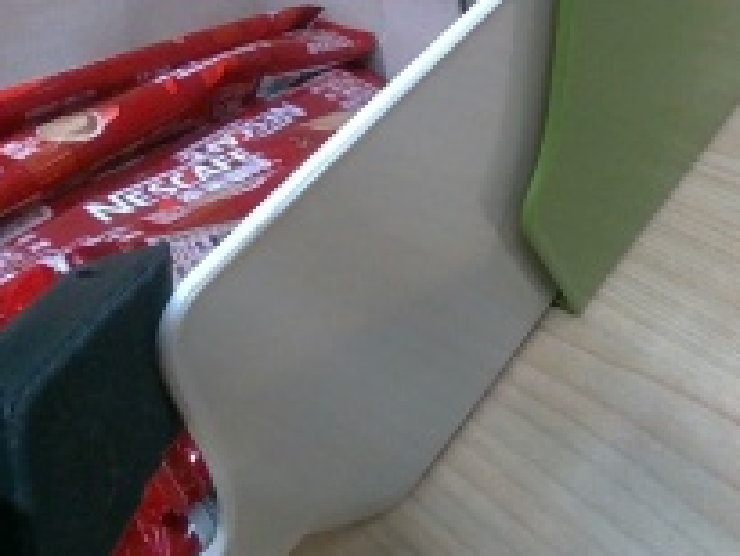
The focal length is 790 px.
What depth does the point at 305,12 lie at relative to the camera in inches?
8.94

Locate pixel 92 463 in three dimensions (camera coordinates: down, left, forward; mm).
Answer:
(16, 24, 69)

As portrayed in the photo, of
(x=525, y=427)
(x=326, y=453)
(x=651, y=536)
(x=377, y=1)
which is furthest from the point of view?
(x=377, y=1)

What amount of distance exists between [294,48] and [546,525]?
0.454ft

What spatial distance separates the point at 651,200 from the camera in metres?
0.22

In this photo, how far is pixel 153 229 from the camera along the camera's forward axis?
0.17 meters

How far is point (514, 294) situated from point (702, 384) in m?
0.06

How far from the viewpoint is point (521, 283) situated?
0.18 meters

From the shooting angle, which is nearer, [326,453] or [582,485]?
[326,453]

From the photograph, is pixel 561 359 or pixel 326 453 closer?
pixel 326 453

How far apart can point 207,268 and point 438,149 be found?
0.05 m

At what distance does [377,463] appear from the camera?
0.15 meters

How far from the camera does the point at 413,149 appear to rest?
0.11 metres

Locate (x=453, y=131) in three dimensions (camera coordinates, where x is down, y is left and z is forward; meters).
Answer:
(-0.023, -0.013, 0.122)

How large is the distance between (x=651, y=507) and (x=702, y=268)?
74 millimetres

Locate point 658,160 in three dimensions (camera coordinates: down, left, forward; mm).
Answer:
(-32, -78, 207)

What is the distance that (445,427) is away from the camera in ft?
0.60

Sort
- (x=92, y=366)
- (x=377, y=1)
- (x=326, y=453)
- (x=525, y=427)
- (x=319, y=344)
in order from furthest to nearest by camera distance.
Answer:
(x=377, y=1) > (x=525, y=427) > (x=326, y=453) > (x=319, y=344) > (x=92, y=366)

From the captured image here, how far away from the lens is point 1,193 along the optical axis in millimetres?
168

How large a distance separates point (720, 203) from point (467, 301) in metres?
0.12

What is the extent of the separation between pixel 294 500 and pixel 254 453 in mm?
25

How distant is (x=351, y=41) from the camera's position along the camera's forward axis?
0.22 m

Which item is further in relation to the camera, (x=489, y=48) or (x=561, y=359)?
(x=561, y=359)
